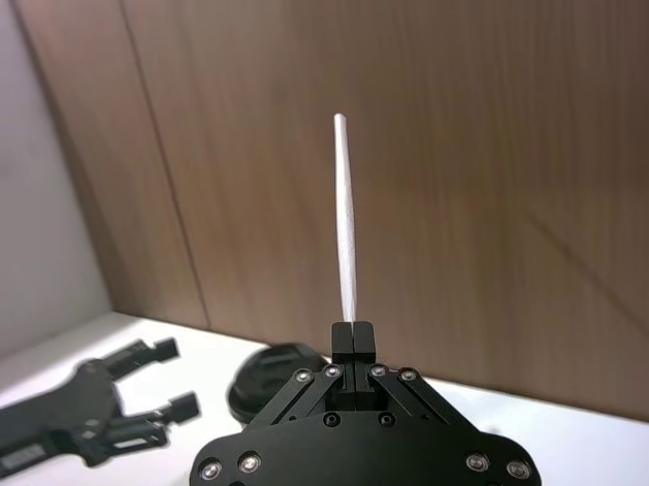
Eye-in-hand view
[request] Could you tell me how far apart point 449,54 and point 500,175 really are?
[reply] 10.9 centimeters
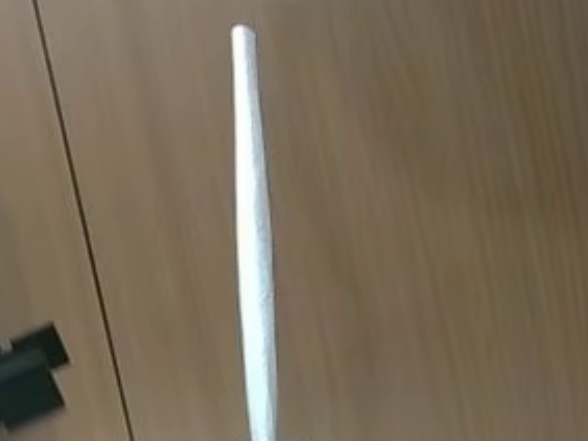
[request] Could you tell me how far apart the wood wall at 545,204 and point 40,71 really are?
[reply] 41.6 centimeters
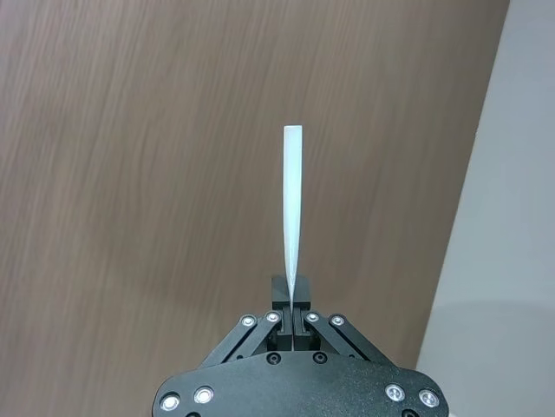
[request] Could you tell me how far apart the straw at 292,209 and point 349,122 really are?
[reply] 30.5 centimeters
